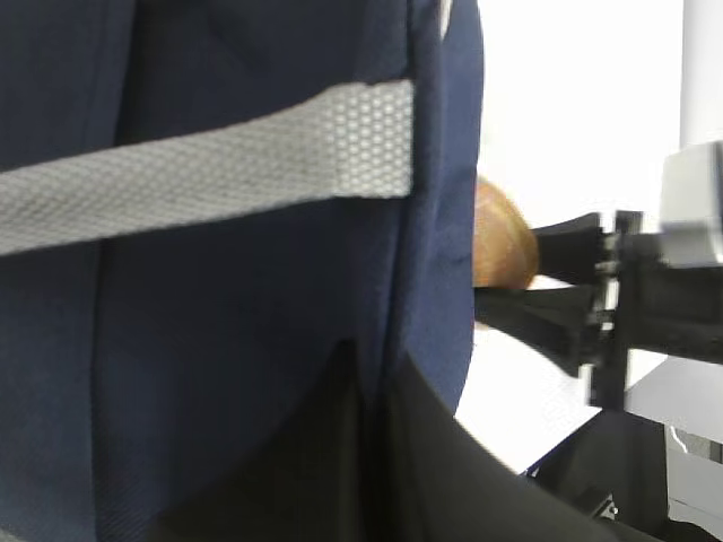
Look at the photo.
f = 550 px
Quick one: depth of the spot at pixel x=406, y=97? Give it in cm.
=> 10 cm
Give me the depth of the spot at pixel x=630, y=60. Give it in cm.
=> 62 cm
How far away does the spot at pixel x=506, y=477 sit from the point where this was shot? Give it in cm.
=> 7 cm
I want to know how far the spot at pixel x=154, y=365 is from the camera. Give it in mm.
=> 135 mm
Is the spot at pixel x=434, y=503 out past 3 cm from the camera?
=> Yes
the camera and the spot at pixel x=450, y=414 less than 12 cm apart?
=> Yes
